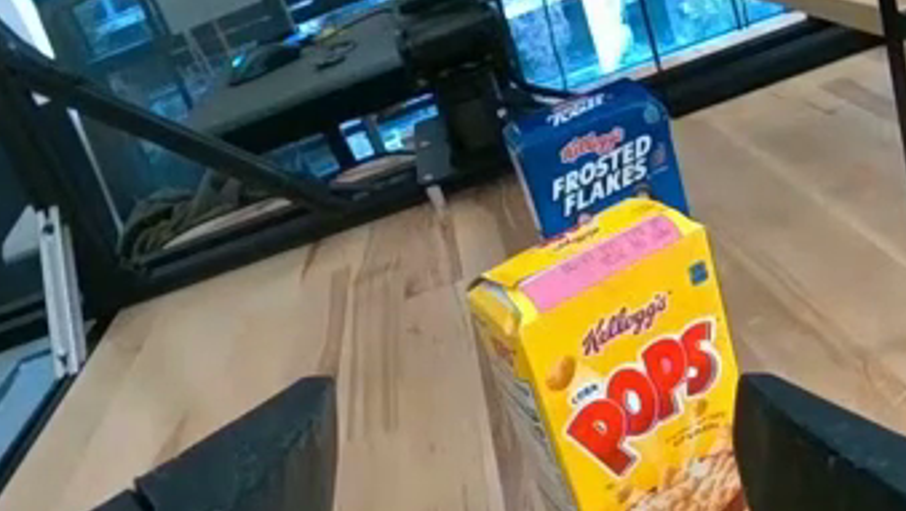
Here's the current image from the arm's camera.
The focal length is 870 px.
Tell me the sideways distance I'd have to cover to line up with the blue cereal box located at (589, 148).
A. right: 4.8 cm
B. left: 4.8 cm
Answer:
A
pointing line of jaws within 4 cm of the yellow cereal box located at (599, 322)
A. Yes
B. No
Answer:
B
how far do I still have to push forward to be even with the blue cereal box located at (589, 148)
A. 131.7 cm
B. 31.4 cm
C. 64.3 cm
Answer:
B
